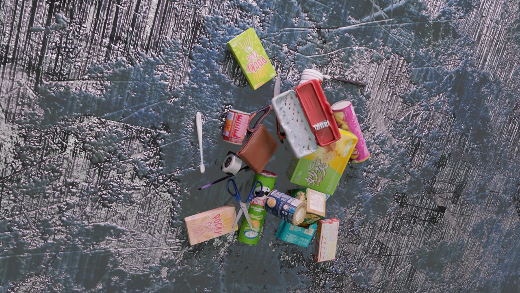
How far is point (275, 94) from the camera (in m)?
1.145
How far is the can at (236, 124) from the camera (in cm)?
108.8
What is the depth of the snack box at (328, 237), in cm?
135.2
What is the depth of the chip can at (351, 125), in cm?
125.5
